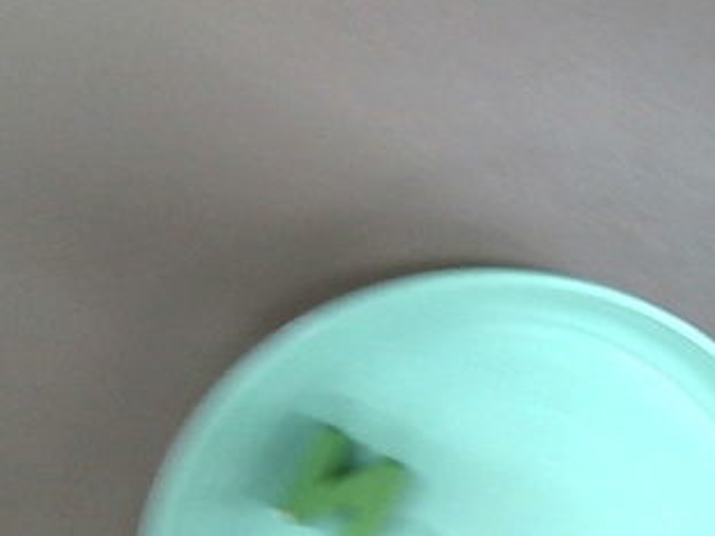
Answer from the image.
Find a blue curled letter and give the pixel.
Can't see any blue curled letter.
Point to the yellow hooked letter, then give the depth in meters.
Yellow hooked letter not visible.
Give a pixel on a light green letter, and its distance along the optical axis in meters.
column 341, row 488, 0.256 metres
